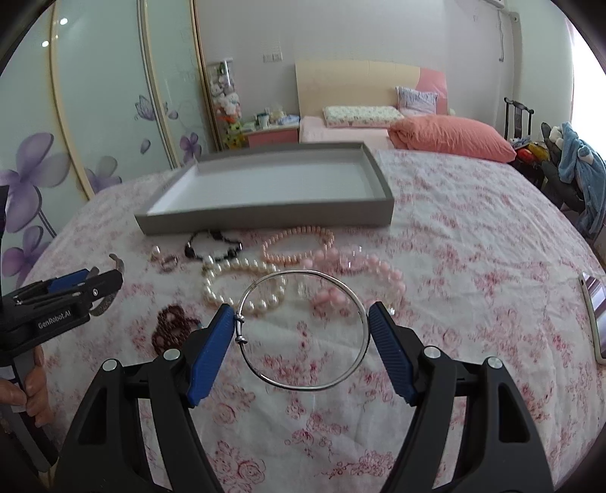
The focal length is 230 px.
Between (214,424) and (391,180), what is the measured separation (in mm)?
358

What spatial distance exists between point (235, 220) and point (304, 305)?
126 mm

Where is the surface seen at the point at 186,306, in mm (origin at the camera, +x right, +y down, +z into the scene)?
(-103, 54, 186)

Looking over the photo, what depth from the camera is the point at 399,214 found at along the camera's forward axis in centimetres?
25.9

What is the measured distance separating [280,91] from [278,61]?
317mm

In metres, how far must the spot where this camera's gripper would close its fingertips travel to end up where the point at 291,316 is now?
0.049

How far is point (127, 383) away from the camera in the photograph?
0.172 feet

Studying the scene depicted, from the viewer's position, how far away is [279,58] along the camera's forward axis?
162.3 cm

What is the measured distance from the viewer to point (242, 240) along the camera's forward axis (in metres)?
0.249

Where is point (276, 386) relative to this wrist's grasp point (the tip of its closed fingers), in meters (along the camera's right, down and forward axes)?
(-0.017, 0.048, -0.007)

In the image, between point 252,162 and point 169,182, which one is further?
point 252,162

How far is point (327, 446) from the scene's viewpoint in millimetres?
99

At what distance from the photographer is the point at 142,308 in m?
0.185

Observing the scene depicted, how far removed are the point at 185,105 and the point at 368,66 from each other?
1.625m

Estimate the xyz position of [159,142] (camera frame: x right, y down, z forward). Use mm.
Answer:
(-971, -699, 1253)

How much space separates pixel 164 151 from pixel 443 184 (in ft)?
5.425

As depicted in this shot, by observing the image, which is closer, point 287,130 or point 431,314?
point 431,314

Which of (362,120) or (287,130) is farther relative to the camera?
(287,130)

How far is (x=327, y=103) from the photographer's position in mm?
1843

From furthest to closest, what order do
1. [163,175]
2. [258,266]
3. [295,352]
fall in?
[163,175], [258,266], [295,352]

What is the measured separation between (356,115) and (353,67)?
23.07 inches

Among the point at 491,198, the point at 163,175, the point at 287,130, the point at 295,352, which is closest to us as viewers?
the point at 295,352

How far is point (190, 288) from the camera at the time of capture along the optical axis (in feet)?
0.662

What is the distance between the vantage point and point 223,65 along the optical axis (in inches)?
59.65

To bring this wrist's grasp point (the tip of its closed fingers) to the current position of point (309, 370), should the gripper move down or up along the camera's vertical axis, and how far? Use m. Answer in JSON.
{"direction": "down", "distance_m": 0.046}

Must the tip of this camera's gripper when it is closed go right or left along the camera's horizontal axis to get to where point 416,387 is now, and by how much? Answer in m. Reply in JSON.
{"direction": "right", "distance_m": 0.033}

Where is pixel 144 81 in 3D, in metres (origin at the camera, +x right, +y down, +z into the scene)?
(-1.023, -1.063, 0.954)
